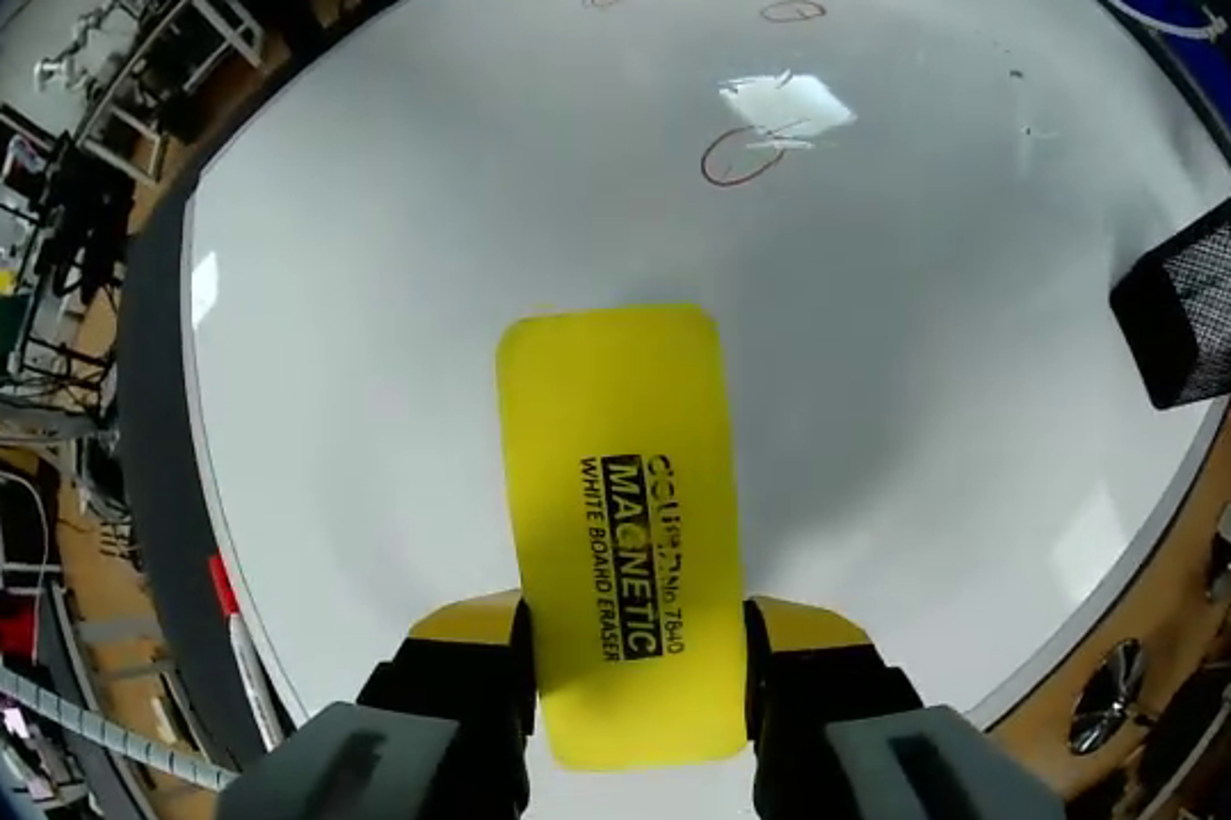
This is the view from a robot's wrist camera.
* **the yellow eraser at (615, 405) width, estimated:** 0.045 meters
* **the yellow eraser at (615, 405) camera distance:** 0.097 meters
